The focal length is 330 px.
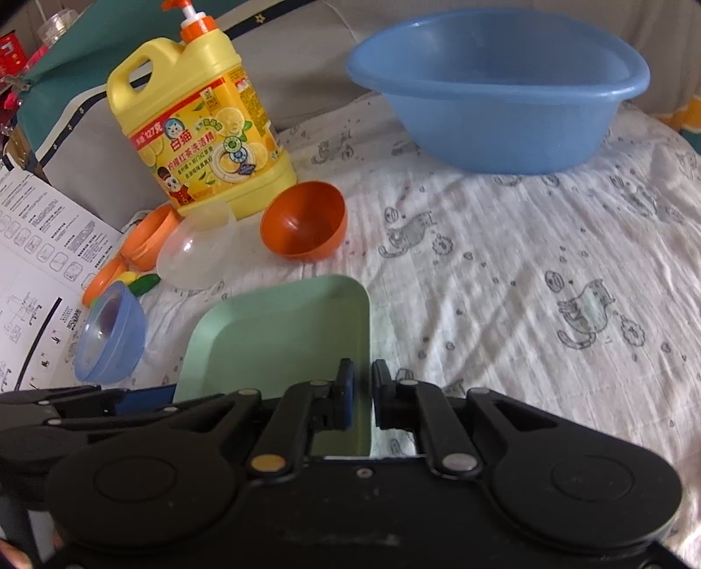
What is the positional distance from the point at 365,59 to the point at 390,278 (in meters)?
0.21

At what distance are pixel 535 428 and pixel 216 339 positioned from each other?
0.634ft

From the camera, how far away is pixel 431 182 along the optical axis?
252 millimetres

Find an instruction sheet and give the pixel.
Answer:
(35, 263)

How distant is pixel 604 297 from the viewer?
0.484ft

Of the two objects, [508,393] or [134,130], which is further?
[134,130]

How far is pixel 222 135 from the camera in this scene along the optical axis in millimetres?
259

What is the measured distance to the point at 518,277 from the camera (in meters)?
0.18

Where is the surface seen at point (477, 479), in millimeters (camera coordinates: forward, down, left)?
(51, 36, -22)

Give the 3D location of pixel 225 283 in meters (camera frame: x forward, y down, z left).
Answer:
(0.265, -0.005, 0.119)

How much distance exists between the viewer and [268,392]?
0.17m

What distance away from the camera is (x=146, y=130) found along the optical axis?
0.24 metres

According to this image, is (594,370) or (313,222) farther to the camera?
(313,222)

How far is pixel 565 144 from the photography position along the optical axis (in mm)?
186

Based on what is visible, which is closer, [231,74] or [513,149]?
[513,149]

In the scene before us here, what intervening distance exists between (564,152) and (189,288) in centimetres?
33.6

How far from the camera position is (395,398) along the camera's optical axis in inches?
3.91

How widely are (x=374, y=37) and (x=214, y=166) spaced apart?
21.4 centimetres
